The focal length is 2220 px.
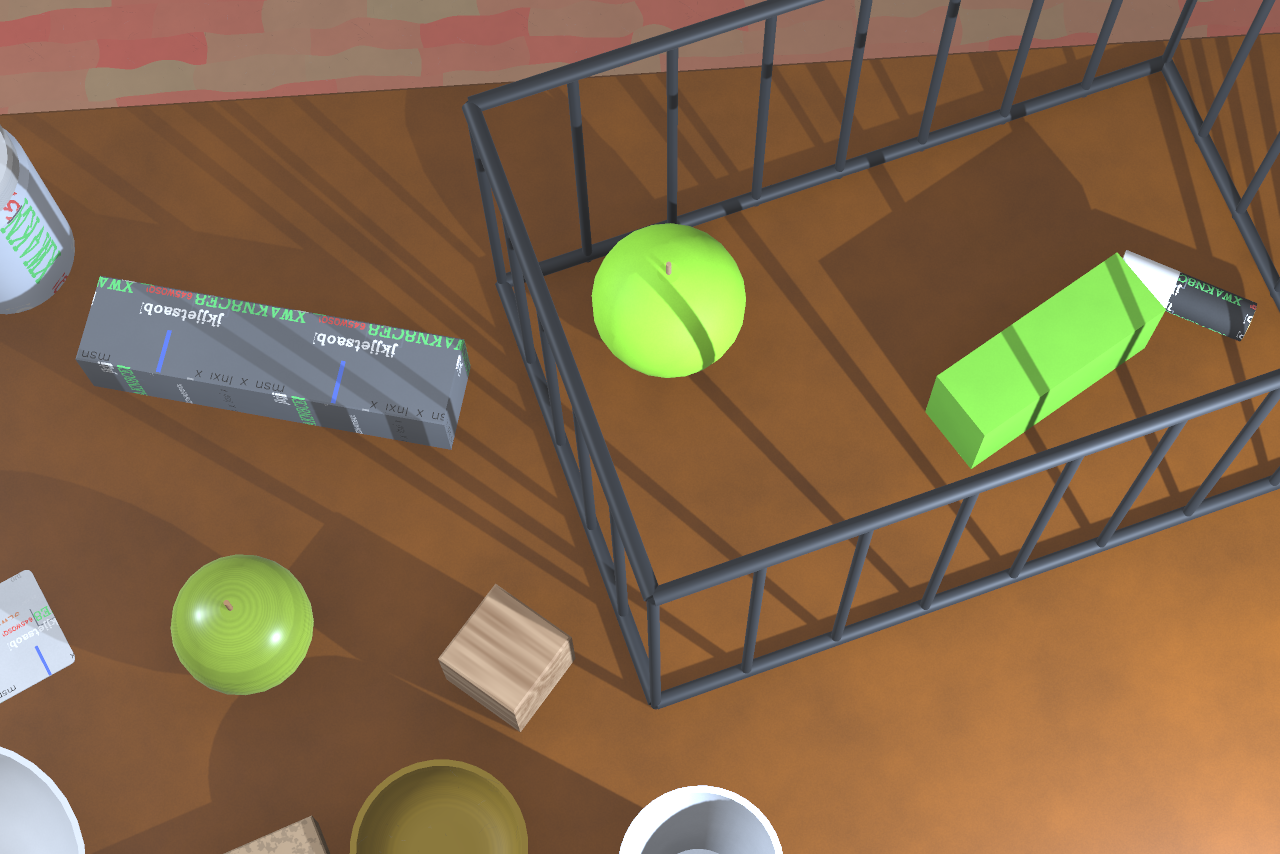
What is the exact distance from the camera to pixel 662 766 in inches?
41.49

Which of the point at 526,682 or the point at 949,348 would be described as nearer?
the point at 526,682

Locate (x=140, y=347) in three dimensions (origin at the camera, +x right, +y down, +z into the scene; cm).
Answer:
(-24.4, -3.9, 108.6)

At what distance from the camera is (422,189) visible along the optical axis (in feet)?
3.79

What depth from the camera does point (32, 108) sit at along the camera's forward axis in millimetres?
2203

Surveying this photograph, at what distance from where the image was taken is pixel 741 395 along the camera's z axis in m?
1.11

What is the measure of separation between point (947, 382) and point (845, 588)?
136mm

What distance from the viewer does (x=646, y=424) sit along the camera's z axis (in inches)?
43.73

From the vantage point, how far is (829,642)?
3.491 ft

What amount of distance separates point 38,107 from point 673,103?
4.434 ft

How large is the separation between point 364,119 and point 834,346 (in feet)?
0.90

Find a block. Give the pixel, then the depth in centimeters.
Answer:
[1043, 360], 106.5 centimeters

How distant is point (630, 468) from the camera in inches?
43.43

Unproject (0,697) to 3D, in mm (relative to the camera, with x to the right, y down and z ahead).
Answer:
(-307, 130, 1068)

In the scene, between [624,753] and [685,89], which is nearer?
[624,753]

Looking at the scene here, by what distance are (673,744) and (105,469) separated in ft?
1.03

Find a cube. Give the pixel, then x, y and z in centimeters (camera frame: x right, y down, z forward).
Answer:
(507, 657), at (-6.1, 10.6, 102.7)

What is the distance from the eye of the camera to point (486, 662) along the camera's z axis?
1.03 metres
